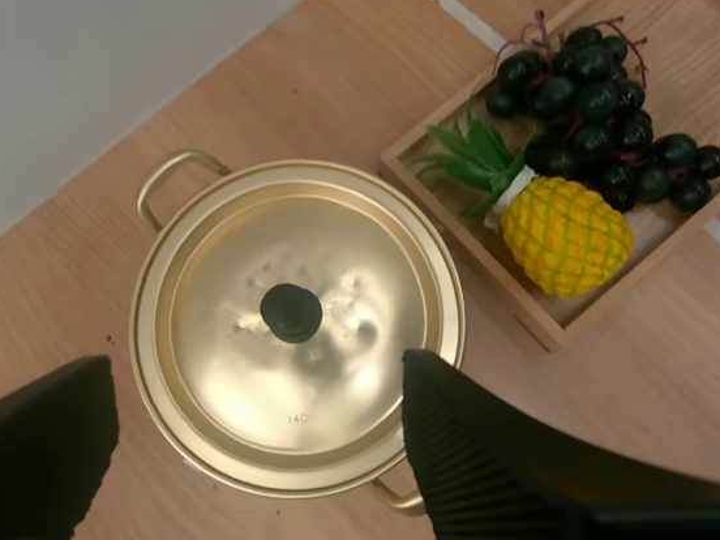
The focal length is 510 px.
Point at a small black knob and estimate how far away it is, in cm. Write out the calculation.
Position in the image: (291, 309)
Endpoints: (278, 337), (302, 289)
Size in pixels = sqrt((302 - 278)**2 + (337 - 289)**2) = 54 px
Actual size ~ 2.5 cm
Depth = focal length * actual size / size in pixels = 510 * 2.5 / 54 = 23.6 cm
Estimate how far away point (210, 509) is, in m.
0.307
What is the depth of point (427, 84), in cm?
36.1
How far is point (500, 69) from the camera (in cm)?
30.7
